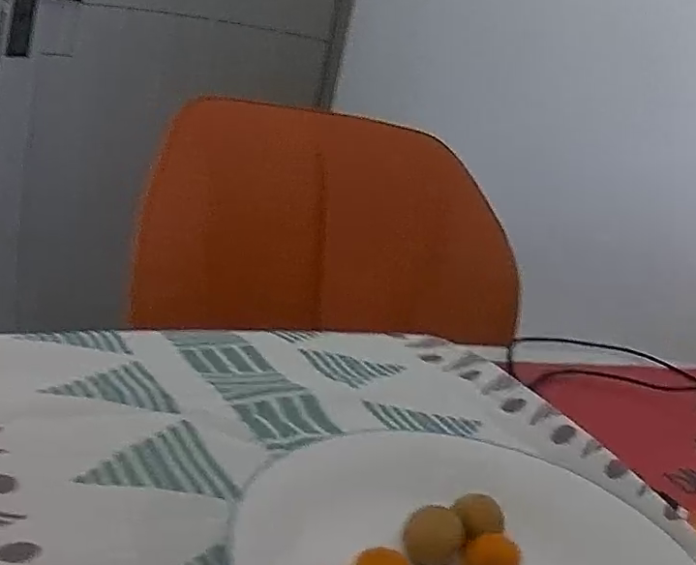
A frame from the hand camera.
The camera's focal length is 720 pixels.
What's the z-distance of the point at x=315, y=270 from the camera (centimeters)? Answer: That's 80.7 cm.
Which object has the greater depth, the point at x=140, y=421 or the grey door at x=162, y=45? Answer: The grey door at x=162, y=45 lies farther out.
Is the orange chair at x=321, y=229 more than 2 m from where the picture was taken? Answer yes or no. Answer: No
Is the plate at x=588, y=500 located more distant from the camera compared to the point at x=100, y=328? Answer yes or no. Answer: No
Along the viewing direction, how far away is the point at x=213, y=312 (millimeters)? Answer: That's 690 mm.
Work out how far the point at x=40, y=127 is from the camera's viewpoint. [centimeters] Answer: I'd estimate 145.0 cm.
